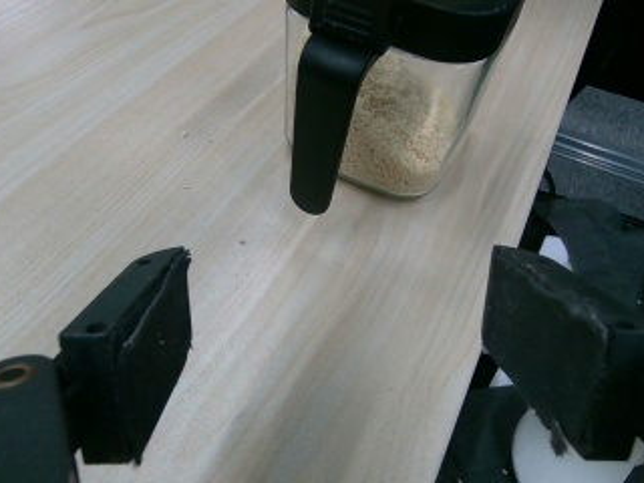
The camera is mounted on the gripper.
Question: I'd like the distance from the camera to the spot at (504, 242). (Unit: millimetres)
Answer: I'd estimate 182 mm.

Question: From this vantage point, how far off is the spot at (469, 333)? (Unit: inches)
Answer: 6.2 in from the camera.

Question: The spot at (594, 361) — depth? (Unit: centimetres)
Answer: 6.9 cm, roughly.

